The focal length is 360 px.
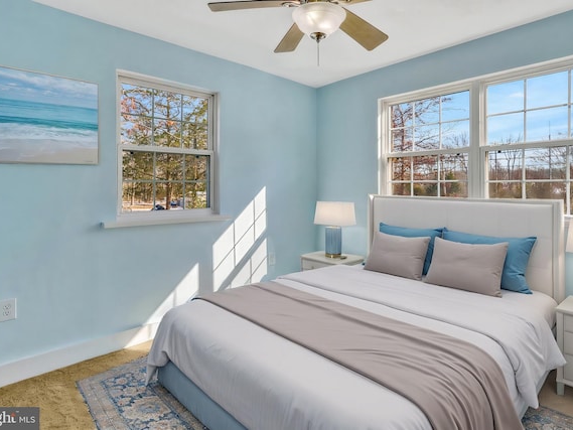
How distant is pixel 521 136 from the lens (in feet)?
9.64

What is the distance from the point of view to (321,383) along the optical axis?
4.38 ft

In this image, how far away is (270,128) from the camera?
3.99 metres

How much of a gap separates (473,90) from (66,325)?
12.6ft

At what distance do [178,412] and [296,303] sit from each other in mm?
909

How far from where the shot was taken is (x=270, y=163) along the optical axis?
402cm

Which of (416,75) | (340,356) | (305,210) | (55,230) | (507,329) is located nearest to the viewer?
(340,356)

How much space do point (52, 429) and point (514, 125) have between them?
3.83 meters

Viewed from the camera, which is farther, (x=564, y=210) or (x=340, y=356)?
(x=564, y=210)

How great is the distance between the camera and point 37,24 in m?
2.50

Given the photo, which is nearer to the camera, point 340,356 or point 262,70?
point 340,356

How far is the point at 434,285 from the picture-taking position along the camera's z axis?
2.60 m

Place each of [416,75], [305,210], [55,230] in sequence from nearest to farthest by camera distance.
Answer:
1. [55,230]
2. [416,75]
3. [305,210]

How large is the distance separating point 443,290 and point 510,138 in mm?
1522

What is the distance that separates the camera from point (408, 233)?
3.10m

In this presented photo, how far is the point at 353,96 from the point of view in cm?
404

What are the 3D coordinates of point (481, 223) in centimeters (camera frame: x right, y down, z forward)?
(156, 6, 284)

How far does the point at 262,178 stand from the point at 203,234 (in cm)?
92

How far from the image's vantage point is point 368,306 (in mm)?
2166

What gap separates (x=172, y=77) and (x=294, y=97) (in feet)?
5.03

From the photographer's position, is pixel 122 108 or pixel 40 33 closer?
pixel 40 33

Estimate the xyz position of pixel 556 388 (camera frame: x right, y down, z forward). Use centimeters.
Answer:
(175, 113, 230)

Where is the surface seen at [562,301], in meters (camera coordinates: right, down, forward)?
(1.87, 0.59, 2.40)
